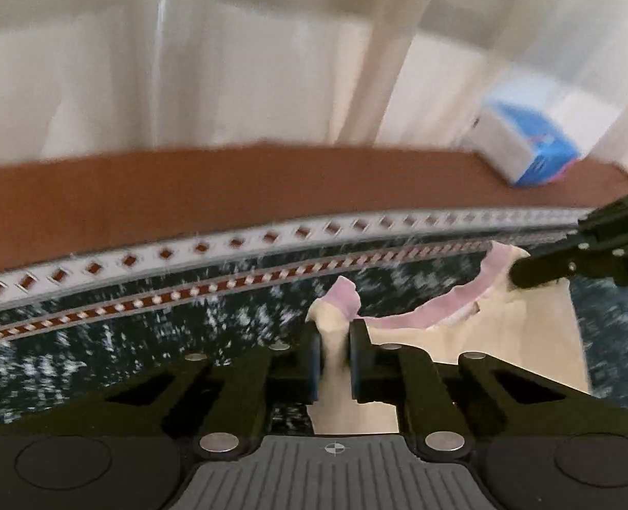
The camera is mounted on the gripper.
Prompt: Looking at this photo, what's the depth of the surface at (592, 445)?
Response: 48 millimeters.

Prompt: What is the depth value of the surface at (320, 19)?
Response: 242 millimeters.

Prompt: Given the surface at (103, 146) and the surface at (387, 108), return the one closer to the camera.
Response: The surface at (103, 146).

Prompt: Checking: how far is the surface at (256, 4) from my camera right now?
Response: 215 millimeters.

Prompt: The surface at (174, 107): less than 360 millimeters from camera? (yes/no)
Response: Yes.

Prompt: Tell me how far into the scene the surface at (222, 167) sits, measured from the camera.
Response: 289 millimeters.

